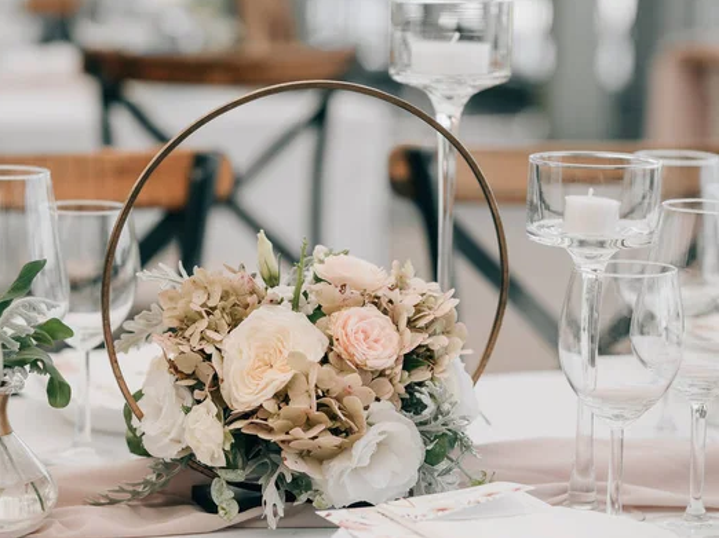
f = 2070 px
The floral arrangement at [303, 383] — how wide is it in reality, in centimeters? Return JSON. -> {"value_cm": 23.7}
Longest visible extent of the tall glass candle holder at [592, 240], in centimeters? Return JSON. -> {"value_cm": 26.3}
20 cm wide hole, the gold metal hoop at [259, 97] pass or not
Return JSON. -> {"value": false}
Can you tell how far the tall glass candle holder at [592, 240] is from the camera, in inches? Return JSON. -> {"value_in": 60.1}
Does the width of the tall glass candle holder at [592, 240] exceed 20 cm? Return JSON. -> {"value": false}
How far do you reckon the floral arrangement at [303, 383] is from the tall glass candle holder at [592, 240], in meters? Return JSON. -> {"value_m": 0.242}
